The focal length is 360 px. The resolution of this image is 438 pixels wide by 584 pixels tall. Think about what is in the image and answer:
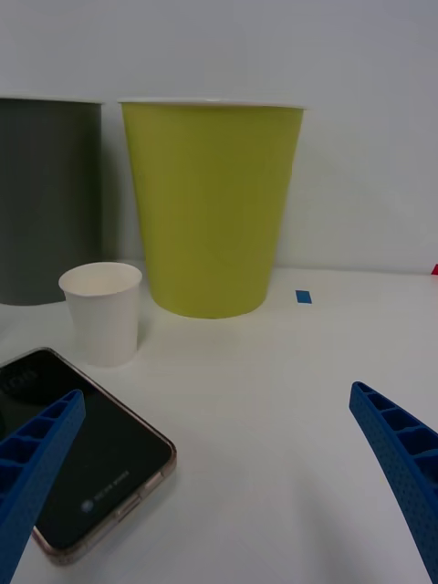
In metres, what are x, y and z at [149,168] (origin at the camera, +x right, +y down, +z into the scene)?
(-0.068, -0.124, 0.355)

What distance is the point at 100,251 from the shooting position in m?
0.498

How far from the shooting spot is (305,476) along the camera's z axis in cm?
24.1

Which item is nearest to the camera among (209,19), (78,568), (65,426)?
(65,426)

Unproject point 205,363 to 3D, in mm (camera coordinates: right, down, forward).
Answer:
(-12, 69, 351)

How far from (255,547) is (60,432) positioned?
14.5 centimetres

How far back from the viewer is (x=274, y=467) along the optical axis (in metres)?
0.247

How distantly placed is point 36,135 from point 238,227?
0.732 ft

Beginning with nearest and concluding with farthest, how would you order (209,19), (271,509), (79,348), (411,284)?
1. (271,509)
2. (79,348)
3. (209,19)
4. (411,284)

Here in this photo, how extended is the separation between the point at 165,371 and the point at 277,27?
43.0 cm

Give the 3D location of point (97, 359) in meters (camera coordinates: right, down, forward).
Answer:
(-0.113, 0.063, 0.335)

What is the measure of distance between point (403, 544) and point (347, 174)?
446 millimetres

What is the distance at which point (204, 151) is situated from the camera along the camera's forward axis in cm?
32.9

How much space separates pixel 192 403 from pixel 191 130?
0.783 feet

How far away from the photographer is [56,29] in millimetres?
455

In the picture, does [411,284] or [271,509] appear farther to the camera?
[411,284]

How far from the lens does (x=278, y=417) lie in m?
0.289

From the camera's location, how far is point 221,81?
0.464 meters

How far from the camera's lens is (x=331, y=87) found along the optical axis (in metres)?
0.461

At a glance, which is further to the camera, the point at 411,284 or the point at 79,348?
the point at 411,284

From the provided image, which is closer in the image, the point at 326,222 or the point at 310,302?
the point at 310,302

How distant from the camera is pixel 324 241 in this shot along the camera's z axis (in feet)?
1.840

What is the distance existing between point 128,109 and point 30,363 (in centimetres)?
24.5
